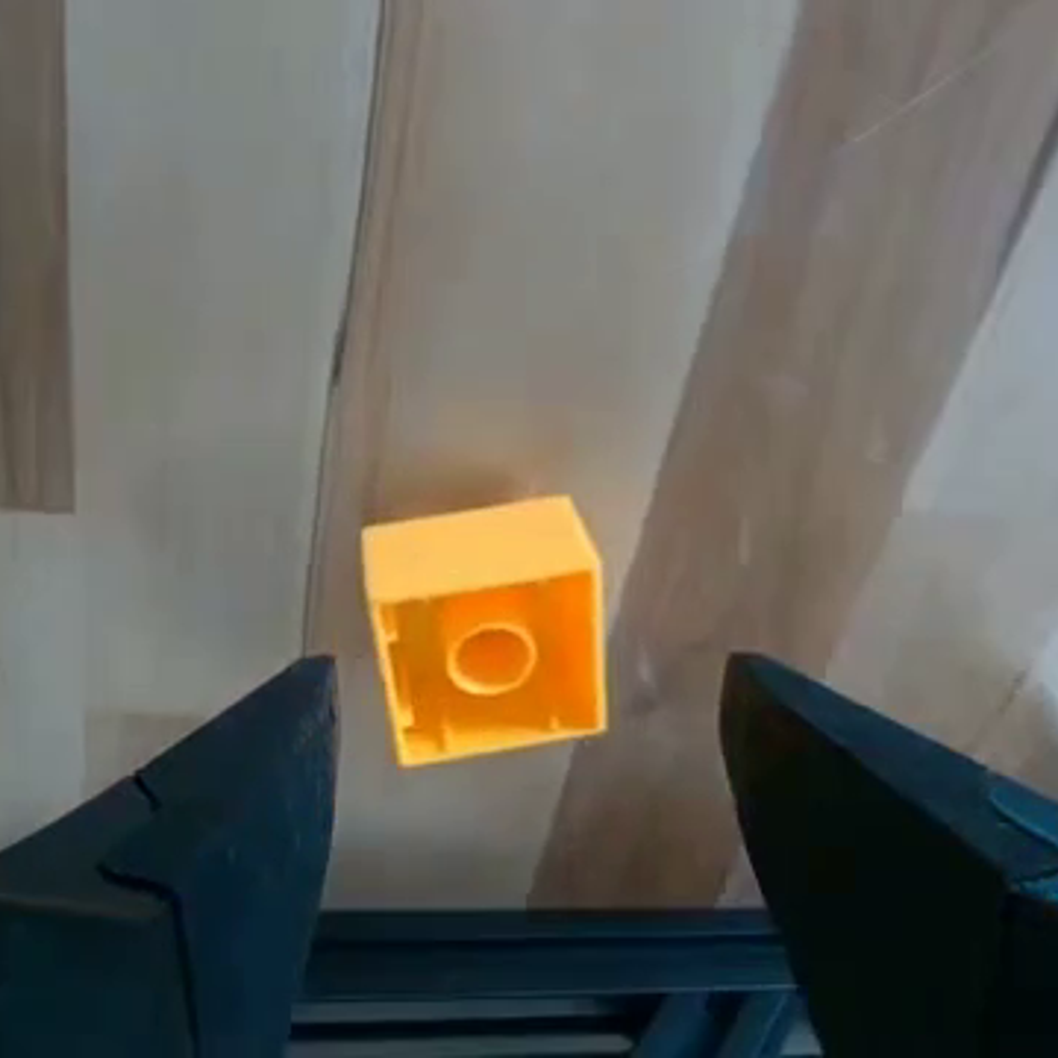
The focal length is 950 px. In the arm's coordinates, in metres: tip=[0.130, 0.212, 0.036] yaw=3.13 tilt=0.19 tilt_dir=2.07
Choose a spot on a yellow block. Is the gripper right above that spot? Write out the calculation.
Yellow block: at (486, 633)
Going straight down, the gripper lands at: (506, 564)
Error right in the image ≈ -0.003 m
Error up in the image ≈ -0.012 m
Image right, in the arm's axes = (cos(yaw), sin(yaw)) = (cos(3.13), sin(3.13)) = (-1.000, 0.012)
Image up, in the arm's axes = (-sin(yaw), cos(yaw)) = (-0.012, -1.000)
Move = error right × image right + error up × image up = -0.003 × (-1.000, 0.012) + (-0.012) × (-0.012, -1.000) = (0.003, 0.012) m
Goal = tip + move = (0.130, 0.212) + (0.003, 0.012) = (0.133, 0.224) m
Distance to move = √(0.003² + 0.012²) = 0.012 m
Lined up (within 0.02 m)? 0.012 < 0.02, so yes
